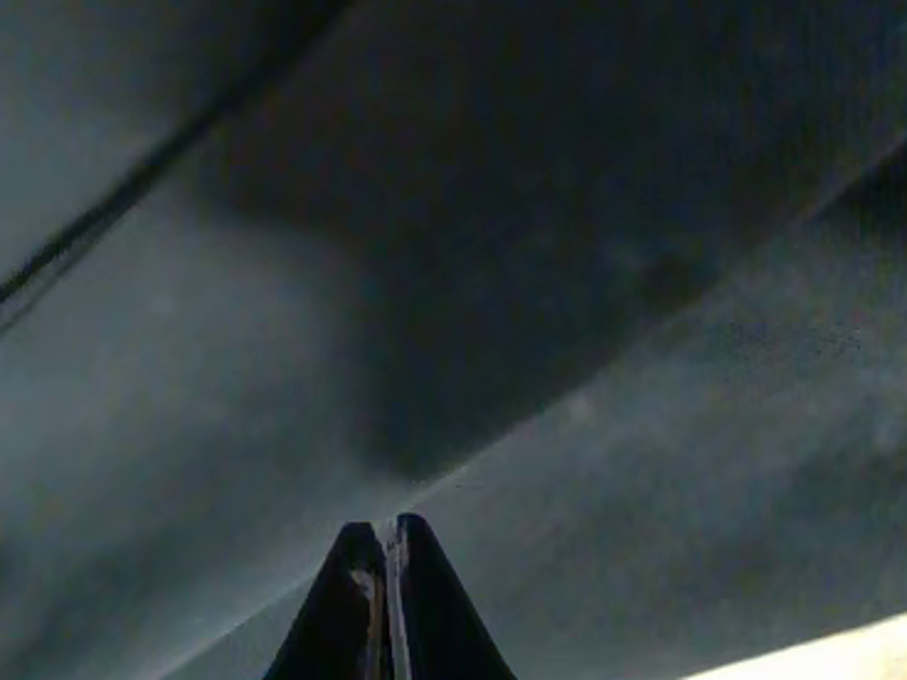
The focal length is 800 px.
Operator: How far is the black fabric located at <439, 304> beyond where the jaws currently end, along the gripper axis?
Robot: Approximately 31 millimeters
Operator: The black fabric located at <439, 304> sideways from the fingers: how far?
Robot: Right by 8 millimeters
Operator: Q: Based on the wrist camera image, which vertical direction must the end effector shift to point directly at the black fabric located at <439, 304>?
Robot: Up
